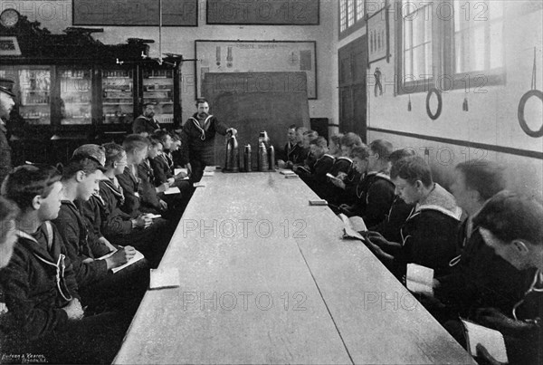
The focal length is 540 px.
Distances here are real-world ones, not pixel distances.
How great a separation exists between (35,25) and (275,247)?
7.06 meters

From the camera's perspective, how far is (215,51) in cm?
866

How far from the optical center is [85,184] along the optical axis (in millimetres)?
2516

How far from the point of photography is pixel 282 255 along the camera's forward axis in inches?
76.8

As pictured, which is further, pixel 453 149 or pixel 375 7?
pixel 375 7

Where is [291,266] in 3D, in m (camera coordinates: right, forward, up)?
(0.07, 1.81, -0.28)

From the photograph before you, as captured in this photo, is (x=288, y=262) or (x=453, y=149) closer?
(x=288, y=262)

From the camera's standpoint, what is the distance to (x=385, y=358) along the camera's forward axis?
114cm

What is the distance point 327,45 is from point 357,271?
7510 mm

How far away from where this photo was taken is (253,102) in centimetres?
641

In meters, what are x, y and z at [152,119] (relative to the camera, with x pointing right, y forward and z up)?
(-1.66, 7.50, 0.88)

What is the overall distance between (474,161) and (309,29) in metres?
6.92

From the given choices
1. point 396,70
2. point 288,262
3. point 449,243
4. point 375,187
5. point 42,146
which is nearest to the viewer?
point 288,262

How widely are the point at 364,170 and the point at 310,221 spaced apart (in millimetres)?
1561

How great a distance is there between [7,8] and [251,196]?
20.6 ft

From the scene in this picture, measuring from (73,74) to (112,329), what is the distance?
700 cm

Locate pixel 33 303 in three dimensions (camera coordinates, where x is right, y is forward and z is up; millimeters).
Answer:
(-754, 1704, -385)

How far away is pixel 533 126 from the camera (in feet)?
9.27

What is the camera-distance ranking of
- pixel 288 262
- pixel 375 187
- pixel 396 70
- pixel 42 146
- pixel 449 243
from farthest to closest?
pixel 42 146 > pixel 396 70 > pixel 375 187 > pixel 449 243 > pixel 288 262

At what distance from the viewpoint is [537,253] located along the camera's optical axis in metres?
1.49

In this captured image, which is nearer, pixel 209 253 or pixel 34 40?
pixel 209 253

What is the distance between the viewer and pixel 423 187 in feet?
8.07

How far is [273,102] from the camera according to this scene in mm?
6586
